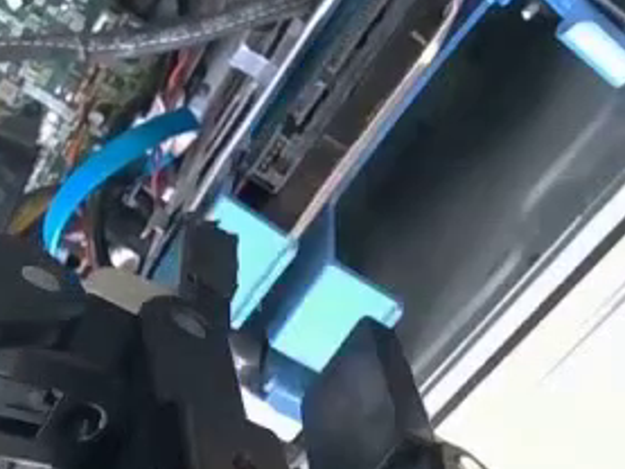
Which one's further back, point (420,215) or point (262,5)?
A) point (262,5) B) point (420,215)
B
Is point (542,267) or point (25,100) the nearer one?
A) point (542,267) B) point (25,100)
A
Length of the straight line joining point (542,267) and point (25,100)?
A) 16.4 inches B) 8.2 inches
B
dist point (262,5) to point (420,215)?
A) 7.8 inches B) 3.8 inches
B
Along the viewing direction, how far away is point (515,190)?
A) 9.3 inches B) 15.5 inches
A
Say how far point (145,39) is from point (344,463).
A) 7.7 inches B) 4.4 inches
B
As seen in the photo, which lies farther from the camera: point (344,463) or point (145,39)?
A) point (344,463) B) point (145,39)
B
